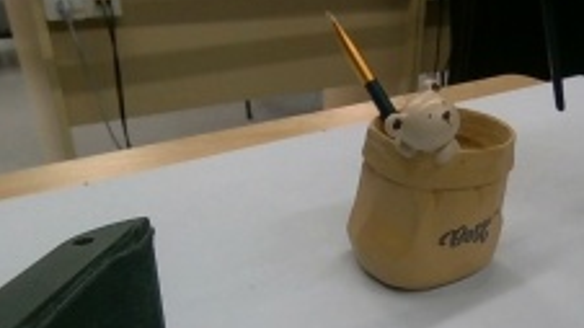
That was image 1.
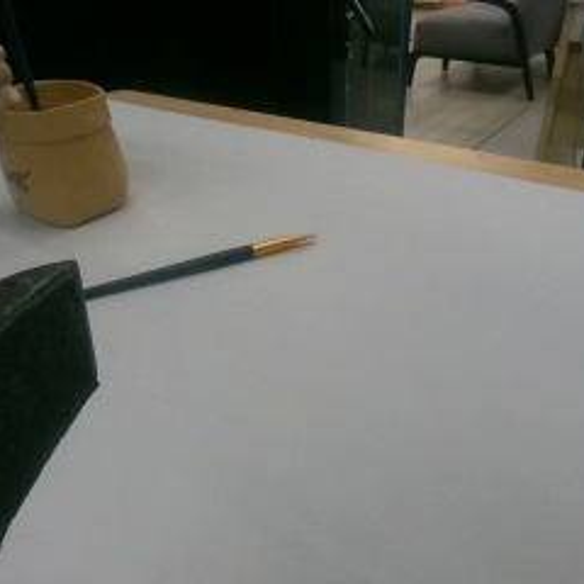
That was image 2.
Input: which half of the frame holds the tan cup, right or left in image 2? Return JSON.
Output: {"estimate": "left"}
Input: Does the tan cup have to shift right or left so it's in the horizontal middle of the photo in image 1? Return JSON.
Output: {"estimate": "left"}
